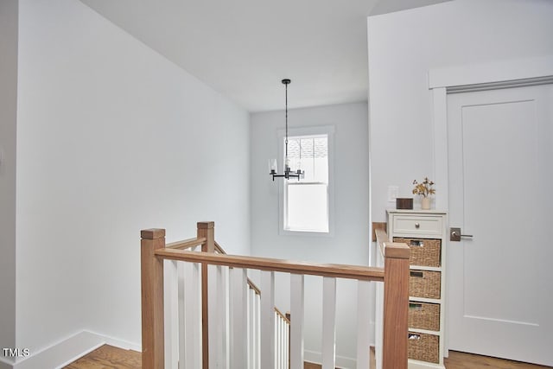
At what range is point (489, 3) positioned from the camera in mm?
1910

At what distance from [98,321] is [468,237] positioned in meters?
2.88

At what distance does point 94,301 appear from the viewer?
83.9 inches

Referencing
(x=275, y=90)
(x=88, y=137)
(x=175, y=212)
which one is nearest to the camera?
(x=88, y=137)

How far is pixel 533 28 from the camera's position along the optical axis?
184cm

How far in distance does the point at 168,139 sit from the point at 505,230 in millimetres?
3043

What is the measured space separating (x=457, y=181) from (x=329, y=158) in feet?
8.40

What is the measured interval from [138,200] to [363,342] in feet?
7.21

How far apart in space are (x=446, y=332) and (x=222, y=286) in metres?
1.67

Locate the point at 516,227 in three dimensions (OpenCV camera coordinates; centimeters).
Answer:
(166, 30, 189)

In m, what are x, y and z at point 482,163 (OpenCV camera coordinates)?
(1.47, -0.15, 1.95)

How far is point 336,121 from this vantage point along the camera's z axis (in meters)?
4.46

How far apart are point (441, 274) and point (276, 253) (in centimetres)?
324

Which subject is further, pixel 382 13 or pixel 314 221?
pixel 314 221

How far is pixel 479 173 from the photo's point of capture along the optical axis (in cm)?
196

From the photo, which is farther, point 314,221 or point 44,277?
point 314,221

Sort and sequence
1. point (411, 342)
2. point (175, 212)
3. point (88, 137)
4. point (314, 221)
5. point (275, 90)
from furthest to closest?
point (314, 221) → point (275, 90) → point (175, 212) → point (88, 137) → point (411, 342)

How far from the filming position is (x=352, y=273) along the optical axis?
109 centimetres

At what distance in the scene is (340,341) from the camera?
4203mm

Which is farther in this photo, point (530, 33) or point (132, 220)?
point (132, 220)

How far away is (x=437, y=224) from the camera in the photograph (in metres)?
1.74

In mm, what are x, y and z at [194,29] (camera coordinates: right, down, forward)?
(-709, -1343, 2371)

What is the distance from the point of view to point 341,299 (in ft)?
14.0
